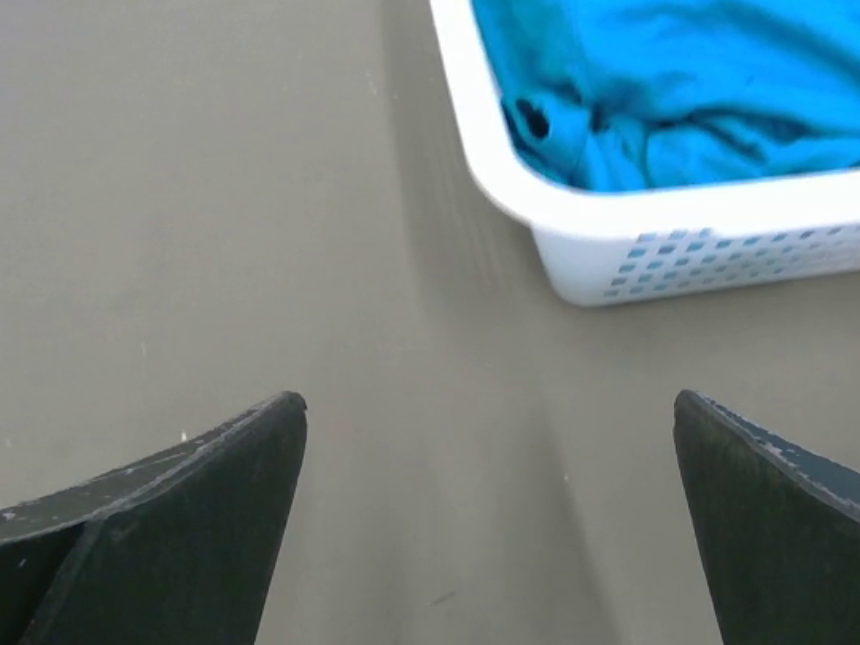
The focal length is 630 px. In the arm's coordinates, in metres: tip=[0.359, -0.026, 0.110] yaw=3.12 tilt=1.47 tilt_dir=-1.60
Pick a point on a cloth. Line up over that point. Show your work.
Cloth: at (660, 61)
Where the gripper would land: (492, 523)
Error right in the picture ≈ 0.063 m
Error up in the picture ≈ 0.143 m
Picture right, in the arm's axes = (cos(yaw), sin(yaw)) = (cos(3.12), sin(3.12)) = (-1.000, 0.022)
Picture up, in the arm's axes = (-sin(yaw), cos(yaw)) = (-0.022, -1.000)
Move = error right × picture right + error up × picture up = 0.063 × (-1.000, 0.022) + 0.143 × (-0.022, -1.000) = (-0.066, -0.142) m
Goal = tip + move = (0.359, -0.026) + (-0.066, -0.142) = (0.293, -0.168) m
Distance to move = √((-0.066)² + (-0.142)²) = 0.157 m
Lined up to begin with (within 0.02 m)? 0.157 ≥ 0.02, so no
